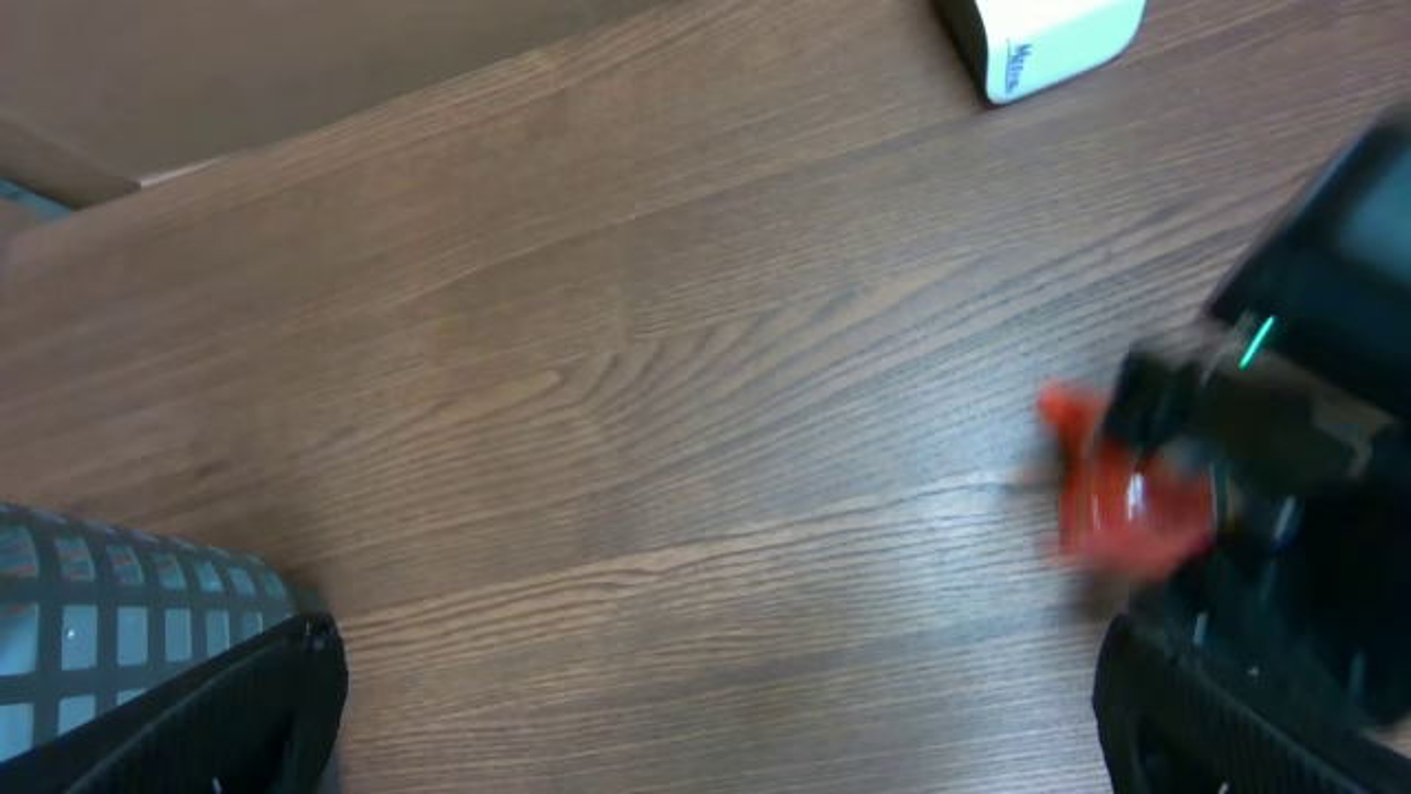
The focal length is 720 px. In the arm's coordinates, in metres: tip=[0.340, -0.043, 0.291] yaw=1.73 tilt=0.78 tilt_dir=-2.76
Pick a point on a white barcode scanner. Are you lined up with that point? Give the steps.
White barcode scanner: pixel (1030, 43)
Spot straight below the gripper: (827, 630)
Gap right in the image: about 0.125 m
Gap up in the image: about 0.308 m
Image right, in the arm's axes = (cos(yaw), sin(yaw)) = (cos(1.73), sin(1.73)) = (-0.159, 0.987)
Image up, in the arm's axes = (-sin(yaw), cos(yaw)) = (-0.987, -0.159)
Move = gap right * image right + gap up * image up = 0.125 * (-0.159, 0.987) + 0.308 * (-0.987, -0.159) = (-0.324, 0.074) m
Target = tip + move = (0.340, -0.043) + (-0.324, 0.074) = (0.016, 0.031) m
Distance to move = sqrt((-0.324)^2 + 0.074^2) = 0.332 m
Lined up (within 0.02 m)? 0.332 >= 0.02, so no
